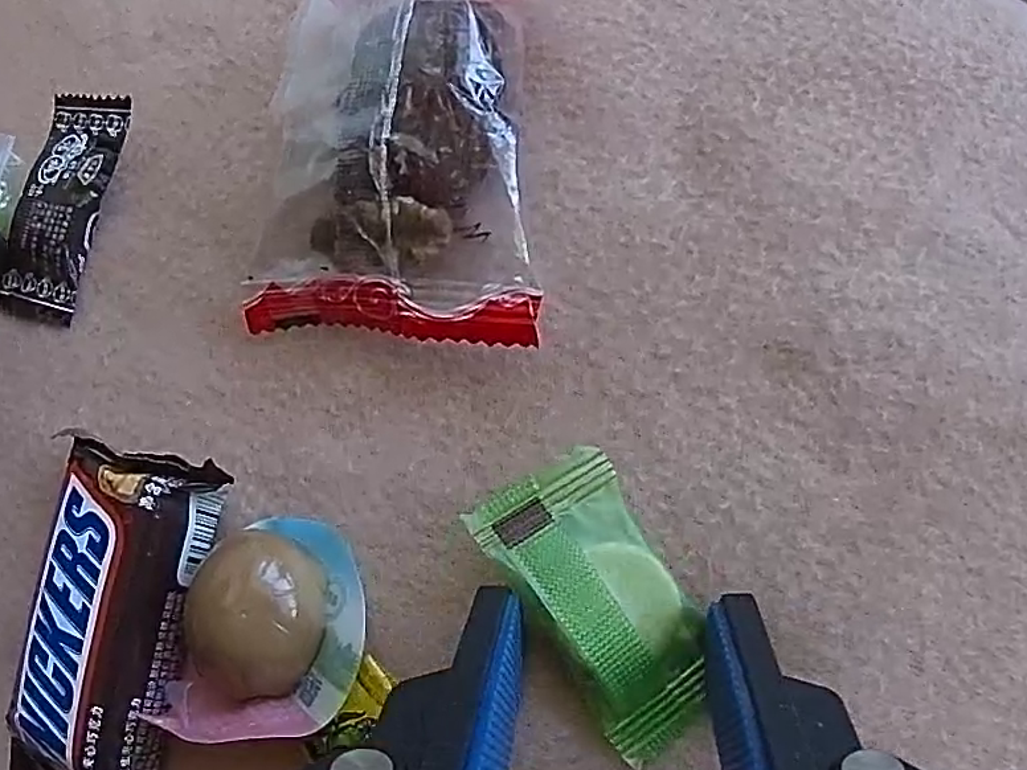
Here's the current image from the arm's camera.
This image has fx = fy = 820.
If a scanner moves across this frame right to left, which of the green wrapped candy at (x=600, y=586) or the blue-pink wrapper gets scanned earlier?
the green wrapped candy
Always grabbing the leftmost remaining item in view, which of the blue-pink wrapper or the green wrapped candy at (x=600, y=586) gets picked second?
the green wrapped candy
